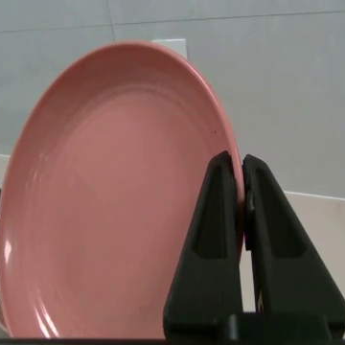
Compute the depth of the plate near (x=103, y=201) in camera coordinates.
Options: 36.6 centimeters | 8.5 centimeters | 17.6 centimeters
17.6 centimeters
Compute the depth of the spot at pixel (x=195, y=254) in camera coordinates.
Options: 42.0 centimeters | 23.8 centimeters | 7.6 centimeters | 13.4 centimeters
7.6 centimeters
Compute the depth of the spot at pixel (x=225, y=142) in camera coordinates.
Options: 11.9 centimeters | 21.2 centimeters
11.9 centimeters
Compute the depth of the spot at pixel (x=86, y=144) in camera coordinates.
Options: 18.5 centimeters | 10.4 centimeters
18.5 centimeters
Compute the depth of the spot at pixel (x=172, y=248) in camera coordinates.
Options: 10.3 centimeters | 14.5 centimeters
14.5 centimeters
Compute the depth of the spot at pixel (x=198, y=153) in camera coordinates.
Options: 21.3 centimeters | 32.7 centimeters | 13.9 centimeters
13.9 centimeters
